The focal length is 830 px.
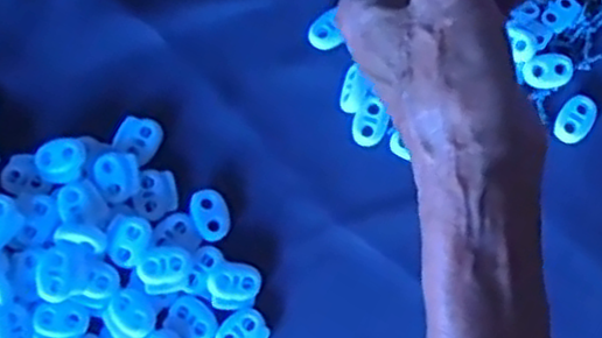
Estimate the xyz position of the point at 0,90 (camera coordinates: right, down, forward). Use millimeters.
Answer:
(-133, -36, 387)

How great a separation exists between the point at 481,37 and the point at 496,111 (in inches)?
0.97

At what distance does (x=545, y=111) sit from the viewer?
364 millimetres

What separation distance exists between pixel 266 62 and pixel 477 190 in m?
0.15

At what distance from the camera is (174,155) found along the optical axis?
0.38 meters

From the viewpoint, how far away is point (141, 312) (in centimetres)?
36.0

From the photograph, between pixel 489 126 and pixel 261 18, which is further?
pixel 261 18

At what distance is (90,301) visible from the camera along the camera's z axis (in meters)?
0.36

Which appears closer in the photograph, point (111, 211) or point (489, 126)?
point (489, 126)

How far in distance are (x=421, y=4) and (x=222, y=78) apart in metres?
0.13

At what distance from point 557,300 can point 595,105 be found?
8.8 cm

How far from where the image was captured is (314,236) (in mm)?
371

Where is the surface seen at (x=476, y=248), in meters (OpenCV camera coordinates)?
(0.056, 0.026, 0.266)

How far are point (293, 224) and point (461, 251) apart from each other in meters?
0.12

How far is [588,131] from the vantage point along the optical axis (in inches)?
14.15

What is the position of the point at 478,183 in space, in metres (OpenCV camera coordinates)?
(0.057, 0.005, 0.263)

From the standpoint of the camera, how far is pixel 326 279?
0.37 metres

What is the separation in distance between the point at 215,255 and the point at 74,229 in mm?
59

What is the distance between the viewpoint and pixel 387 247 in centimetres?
36.3

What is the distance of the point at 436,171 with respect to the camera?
26.8cm
